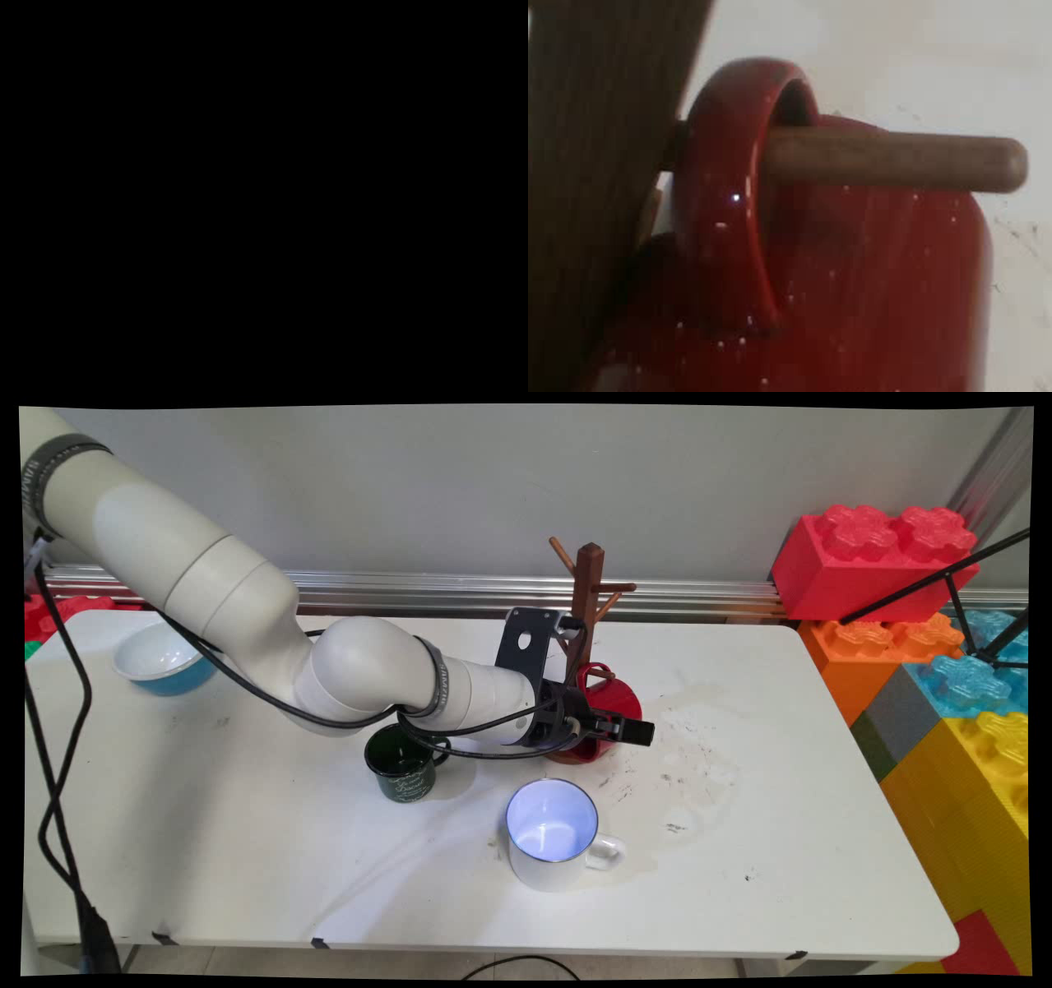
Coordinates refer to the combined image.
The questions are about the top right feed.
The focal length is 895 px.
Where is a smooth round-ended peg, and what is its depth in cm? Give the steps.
Location: (895, 165)
Edges: (764, 152), (1027, 165)
Apparent size = sqrt((1027 - 764)^2 + (165 - 152)^2) = 263 px
Actual size: about 4.3 cm
Distance from the camera = focal length * actual size / apparent size = 895 * 4.3 / 263 = 14.6 cm
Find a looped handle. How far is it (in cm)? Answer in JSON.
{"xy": [725, 182], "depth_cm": 14.7}
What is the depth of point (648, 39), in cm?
12.7
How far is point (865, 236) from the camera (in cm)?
18.2
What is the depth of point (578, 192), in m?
0.158
